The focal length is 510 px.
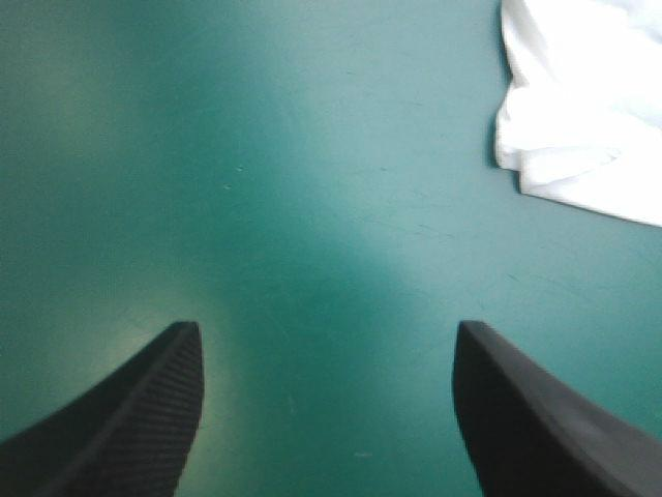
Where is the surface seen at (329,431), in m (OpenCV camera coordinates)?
(0.002, 0.124, 0.305)

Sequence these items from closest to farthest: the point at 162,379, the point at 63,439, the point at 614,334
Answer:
the point at 63,439 → the point at 162,379 → the point at 614,334

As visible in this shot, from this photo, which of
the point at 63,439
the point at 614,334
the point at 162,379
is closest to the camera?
the point at 63,439

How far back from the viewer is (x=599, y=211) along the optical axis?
30.0 cm

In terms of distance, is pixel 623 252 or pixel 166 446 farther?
pixel 623 252

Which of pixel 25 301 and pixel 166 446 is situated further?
pixel 25 301

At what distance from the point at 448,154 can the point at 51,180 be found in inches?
9.82

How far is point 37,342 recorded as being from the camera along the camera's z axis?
320 millimetres

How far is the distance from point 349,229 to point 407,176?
48 millimetres

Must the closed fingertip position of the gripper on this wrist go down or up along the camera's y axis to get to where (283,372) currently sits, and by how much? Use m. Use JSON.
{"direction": "down", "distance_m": 0.059}

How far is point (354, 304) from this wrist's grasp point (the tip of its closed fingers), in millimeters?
191

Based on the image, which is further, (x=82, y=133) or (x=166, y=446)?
(x=82, y=133)

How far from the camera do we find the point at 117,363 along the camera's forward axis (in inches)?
12.44

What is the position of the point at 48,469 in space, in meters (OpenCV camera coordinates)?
(-0.034, 0.030, 0.063)

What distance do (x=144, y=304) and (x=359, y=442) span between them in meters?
0.154

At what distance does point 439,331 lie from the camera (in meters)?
0.305

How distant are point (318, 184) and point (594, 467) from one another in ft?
0.852

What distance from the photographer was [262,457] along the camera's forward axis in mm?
307

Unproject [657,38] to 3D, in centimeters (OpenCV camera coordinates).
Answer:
(19.5, -10.9, 30.4)

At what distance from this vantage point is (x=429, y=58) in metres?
0.315

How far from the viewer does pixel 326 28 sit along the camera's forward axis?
0.322 m

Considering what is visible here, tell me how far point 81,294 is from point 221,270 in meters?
0.089

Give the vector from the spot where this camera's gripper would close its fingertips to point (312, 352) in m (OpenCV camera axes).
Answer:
(-0.010, 0.047, 0.189)

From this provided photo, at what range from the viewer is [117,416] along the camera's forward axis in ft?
0.254

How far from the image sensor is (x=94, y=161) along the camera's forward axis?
1.071ft

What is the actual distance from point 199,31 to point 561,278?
26.9cm

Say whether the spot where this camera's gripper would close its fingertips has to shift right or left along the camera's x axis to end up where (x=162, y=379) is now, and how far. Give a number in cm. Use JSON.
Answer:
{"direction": "left", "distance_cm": 3.2}
